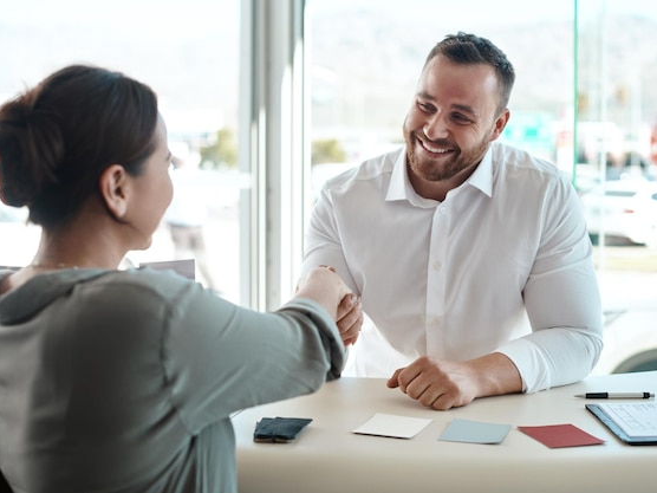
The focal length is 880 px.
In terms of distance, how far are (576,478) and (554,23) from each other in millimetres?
2805

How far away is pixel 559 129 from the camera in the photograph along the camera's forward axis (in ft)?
13.2

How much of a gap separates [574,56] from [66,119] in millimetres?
3143

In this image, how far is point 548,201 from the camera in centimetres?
253

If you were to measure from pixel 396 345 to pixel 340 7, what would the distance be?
7.37 ft

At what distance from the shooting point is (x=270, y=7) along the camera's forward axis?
169 inches

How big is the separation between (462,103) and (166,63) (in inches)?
82.2

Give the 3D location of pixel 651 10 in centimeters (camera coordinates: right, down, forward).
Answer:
(140, -102, 379)

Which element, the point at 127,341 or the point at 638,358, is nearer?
the point at 127,341

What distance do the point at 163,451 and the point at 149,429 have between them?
0.04 metres

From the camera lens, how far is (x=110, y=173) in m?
1.26

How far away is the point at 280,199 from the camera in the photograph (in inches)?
172

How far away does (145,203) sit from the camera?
1345mm

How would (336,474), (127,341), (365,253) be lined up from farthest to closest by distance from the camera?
(365,253), (336,474), (127,341)

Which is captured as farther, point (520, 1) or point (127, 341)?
point (520, 1)

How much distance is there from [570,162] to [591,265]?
1647 millimetres

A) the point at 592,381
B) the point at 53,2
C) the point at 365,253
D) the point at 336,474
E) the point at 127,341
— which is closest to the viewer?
the point at 127,341

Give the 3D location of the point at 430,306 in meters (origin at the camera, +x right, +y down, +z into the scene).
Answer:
(0.30, 0.18, 2.56)

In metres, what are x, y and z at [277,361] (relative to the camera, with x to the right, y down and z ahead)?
(-0.07, 0.16, 1.24)

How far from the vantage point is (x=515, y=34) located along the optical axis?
4034 millimetres

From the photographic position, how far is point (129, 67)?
162 inches

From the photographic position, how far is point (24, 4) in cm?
380
